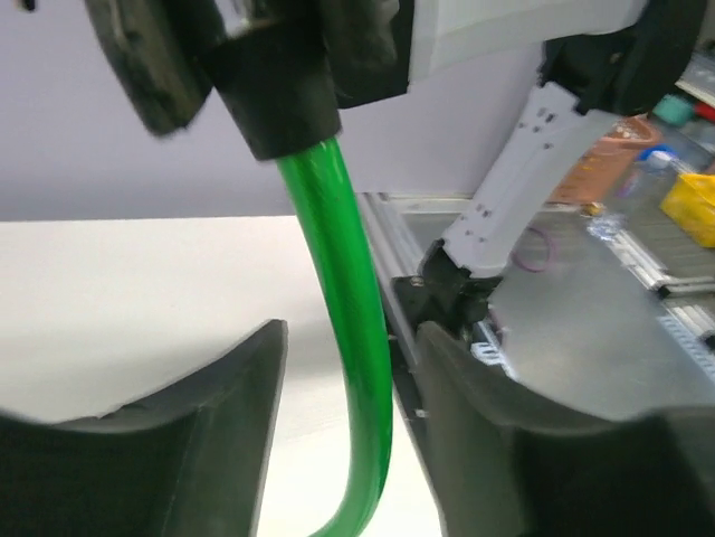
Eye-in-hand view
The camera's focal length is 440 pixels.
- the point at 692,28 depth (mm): 300
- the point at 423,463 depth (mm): 468
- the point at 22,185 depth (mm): 594
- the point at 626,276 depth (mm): 787
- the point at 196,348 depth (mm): 502
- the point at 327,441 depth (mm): 459
